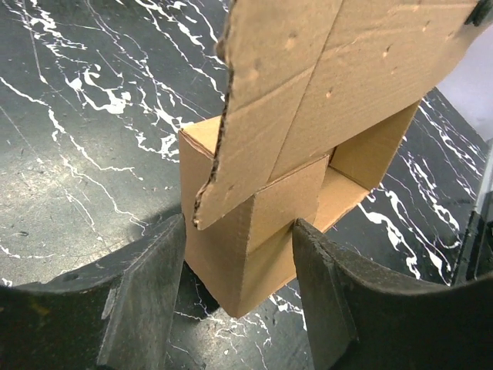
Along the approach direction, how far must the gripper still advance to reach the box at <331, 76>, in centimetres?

0.5 centimetres

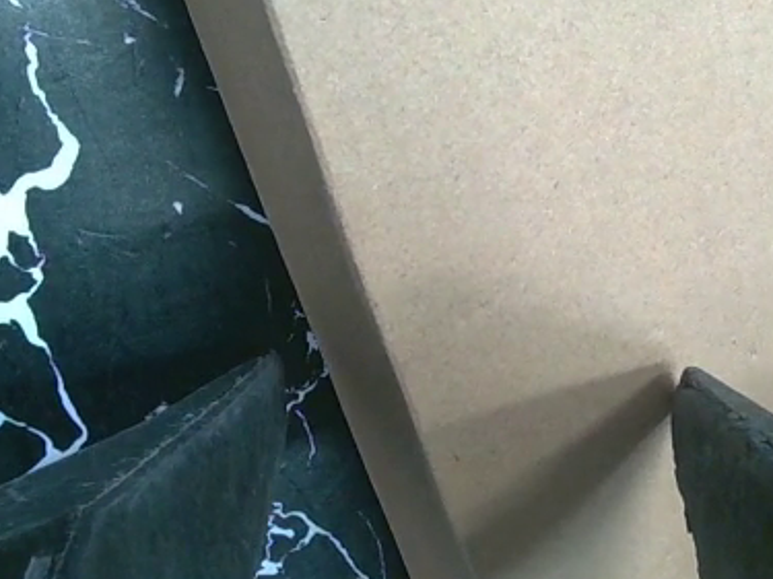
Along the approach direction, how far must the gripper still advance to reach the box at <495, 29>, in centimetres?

1.5 centimetres

